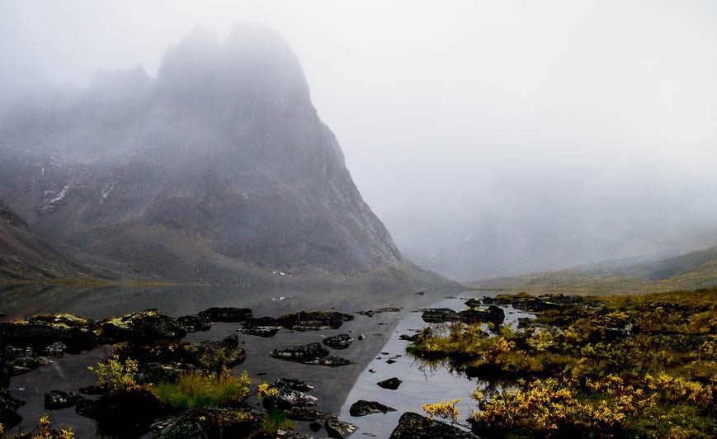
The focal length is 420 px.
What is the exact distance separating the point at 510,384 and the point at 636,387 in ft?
16.9

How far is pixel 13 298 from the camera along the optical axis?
67.1 meters

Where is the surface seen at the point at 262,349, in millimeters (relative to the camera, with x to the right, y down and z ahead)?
(-6505, 8832, 28234)

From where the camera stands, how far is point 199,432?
38.9 ft

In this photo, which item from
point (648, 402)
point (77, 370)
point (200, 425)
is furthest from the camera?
point (77, 370)

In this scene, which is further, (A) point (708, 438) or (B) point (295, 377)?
(B) point (295, 377)

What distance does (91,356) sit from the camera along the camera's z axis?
2314 centimetres

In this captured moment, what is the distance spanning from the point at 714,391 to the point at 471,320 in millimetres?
32252

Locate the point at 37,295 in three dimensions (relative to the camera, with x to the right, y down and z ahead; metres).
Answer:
(-57.89, 13.77, 74.94)

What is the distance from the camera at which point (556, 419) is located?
44.3 ft

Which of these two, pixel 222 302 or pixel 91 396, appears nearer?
pixel 91 396

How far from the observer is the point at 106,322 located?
29.8 metres

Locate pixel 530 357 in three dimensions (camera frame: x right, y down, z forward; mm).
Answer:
(9714, 7823, 23516)

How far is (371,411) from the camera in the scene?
16.2m

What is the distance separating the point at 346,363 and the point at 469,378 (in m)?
7.29

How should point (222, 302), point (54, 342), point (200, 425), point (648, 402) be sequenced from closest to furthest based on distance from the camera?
point (200, 425), point (648, 402), point (54, 342), point (222, 302)

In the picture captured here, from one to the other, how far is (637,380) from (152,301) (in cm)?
7310

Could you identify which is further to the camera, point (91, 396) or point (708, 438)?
point (91, 396)

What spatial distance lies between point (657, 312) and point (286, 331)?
3883 centimetres

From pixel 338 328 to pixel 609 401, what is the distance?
93.8 ft

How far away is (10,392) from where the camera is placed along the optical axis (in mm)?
15805

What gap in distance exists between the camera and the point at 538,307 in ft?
232

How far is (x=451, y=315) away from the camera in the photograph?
184ft
